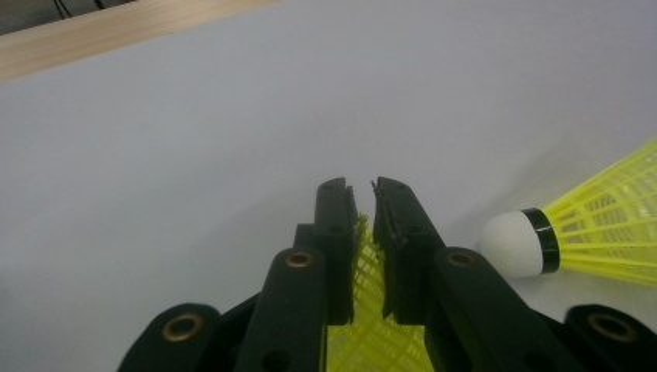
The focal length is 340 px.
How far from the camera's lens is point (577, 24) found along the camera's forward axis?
248 mm

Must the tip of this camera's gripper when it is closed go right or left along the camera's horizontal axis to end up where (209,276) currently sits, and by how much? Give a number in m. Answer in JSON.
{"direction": "left", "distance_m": 0.060}

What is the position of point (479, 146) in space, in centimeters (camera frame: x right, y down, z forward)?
(8.2, -2.2, 18.3)

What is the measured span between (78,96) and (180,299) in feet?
0.48

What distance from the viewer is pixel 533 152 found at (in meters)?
0.18

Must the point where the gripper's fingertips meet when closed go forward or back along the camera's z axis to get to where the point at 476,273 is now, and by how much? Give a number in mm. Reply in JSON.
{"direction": "back", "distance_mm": 47}

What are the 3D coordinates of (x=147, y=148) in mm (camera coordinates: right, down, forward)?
(-97, -21, 179)

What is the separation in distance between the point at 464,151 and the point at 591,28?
0.548 ft

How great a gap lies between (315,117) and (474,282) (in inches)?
5.79

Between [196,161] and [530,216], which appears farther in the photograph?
[196,161]

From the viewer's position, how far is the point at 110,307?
5.31 inches

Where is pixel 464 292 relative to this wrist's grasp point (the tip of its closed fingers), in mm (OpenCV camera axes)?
(15, 12, -53)

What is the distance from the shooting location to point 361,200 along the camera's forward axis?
16.4cm

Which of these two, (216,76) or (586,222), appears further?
(216,76)

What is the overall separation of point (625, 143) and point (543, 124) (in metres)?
0.04

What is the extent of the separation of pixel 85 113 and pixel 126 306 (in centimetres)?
12.1

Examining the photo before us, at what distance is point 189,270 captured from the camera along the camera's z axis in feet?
0.47

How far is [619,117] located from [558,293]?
0.418 ft

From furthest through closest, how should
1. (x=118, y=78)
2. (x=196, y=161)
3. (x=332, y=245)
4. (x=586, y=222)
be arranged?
(x=118, y=78), (x=196, y=161), (x=586, y=222), (x=332, y=245)

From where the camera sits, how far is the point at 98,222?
155 mm

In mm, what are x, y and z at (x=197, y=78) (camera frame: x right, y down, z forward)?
(-82, -68, 210)

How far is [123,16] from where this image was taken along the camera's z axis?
283 millimetres

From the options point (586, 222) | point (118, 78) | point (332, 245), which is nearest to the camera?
point (332, 245)

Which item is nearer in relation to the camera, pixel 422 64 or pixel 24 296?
pixel 24 296

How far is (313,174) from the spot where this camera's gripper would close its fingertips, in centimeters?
6.3

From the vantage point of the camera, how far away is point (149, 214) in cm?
15.8

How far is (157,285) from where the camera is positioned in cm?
14.0
